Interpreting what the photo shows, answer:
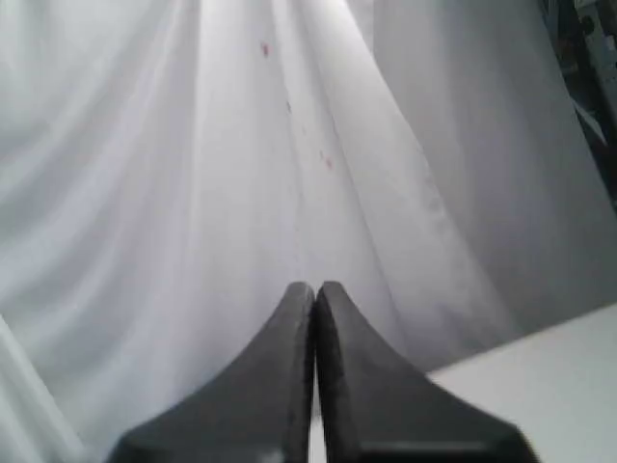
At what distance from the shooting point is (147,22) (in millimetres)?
731

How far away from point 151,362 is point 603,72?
91.7cm

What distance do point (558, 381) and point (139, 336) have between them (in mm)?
673

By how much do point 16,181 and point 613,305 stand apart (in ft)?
2.950

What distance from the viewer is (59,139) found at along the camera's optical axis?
0.747 metres

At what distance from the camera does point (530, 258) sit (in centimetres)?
89.9

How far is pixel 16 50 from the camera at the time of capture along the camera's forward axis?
2.113 ft

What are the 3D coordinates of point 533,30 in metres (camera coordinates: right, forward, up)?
(0.383, 0.813, 0.308)

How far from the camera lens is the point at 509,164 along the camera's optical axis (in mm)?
882

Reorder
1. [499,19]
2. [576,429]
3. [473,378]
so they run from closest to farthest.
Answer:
[576,429]
[473,378]
[499,19]

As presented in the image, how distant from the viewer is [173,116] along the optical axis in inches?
31.38

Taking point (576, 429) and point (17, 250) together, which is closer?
point (576, 429)

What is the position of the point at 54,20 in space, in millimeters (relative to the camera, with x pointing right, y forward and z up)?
(-348, 660, 264)

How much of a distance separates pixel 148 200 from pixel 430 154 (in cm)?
53.0

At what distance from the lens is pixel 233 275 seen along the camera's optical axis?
0.831 m

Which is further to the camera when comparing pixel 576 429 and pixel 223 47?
pixel 223 47

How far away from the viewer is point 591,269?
88.2 centimetres

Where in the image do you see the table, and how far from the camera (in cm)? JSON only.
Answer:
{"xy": [540, 387], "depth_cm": 56.7}
